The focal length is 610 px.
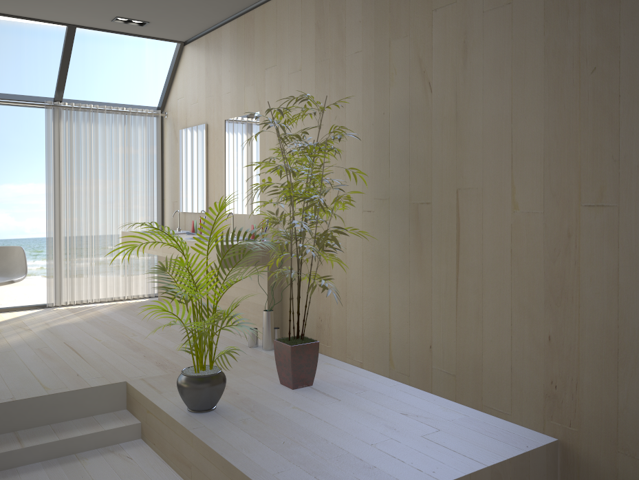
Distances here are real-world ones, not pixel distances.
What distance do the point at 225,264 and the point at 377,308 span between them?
1.07 meters

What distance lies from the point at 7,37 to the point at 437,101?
48.7 feet

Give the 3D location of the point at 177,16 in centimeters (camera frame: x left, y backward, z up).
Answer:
(128, -538, 201)

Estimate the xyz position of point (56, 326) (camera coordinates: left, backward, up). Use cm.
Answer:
(232, -543, -75)

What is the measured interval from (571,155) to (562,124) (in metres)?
0.15

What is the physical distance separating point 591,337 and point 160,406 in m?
2.20

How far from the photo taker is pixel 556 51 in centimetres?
276

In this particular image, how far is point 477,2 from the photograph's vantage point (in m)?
3.12

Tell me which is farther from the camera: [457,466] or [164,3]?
[164,3]

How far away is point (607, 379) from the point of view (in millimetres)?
2648

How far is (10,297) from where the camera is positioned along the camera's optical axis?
1533cm

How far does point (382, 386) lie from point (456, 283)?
80cm

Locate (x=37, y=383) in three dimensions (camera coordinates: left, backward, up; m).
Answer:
(1.71, -3.76, -0.86)

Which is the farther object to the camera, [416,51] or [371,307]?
[371,307]

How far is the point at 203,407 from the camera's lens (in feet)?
10.5

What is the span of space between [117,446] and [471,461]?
197cm

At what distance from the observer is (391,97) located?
12.2 feet

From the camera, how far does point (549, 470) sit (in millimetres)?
2828

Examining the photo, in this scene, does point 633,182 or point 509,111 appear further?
point 509,111

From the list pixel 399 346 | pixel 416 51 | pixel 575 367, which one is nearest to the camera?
pixel 575 367

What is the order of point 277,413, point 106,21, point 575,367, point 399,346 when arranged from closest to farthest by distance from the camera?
point 575,367
point 277,413
point 399,346
point 106,21

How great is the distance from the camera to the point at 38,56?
1522 centimetres

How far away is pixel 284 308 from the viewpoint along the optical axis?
4838 millimetres
